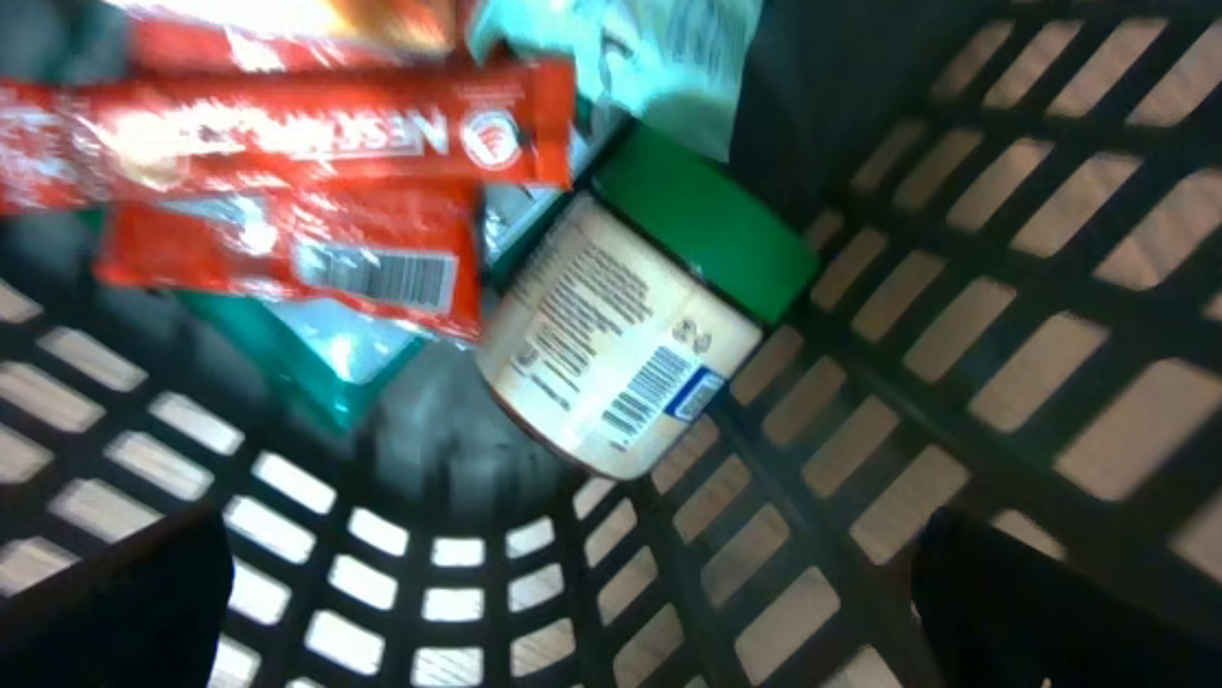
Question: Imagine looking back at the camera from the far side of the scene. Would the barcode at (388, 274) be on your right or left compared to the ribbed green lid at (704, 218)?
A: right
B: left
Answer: A

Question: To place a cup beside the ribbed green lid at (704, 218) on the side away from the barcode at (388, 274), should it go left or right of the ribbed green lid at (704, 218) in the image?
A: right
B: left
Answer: A

